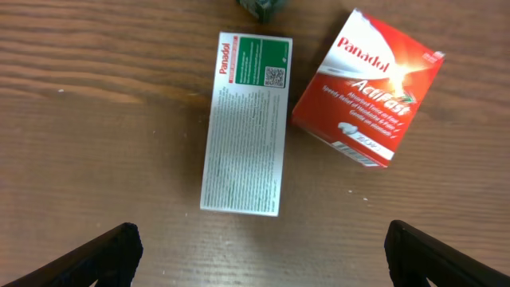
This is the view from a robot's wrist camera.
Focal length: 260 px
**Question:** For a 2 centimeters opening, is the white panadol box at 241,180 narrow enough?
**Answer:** Nope

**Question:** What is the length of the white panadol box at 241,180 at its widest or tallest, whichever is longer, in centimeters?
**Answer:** 11.9 centimeters

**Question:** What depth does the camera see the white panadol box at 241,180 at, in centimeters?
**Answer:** 16.6 centimeters

